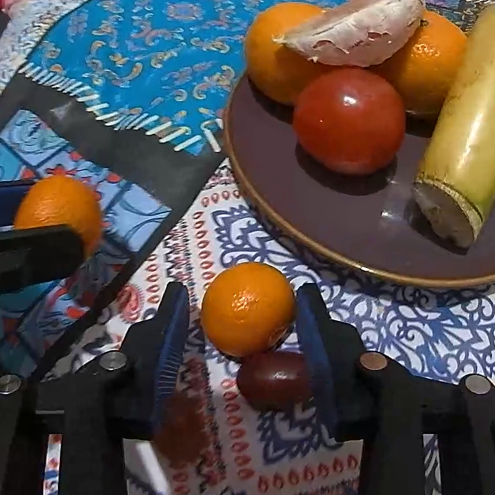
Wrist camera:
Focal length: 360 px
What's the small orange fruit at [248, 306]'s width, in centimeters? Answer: 3.2 cm or so.
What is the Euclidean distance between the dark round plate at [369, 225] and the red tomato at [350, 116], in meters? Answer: I get 0.046 m.
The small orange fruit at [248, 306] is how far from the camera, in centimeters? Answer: I'd say 10.5 cm.
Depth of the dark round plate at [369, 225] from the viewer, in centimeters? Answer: Looks like 14.2 cm.
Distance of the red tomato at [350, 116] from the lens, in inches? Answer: 5.2 in.
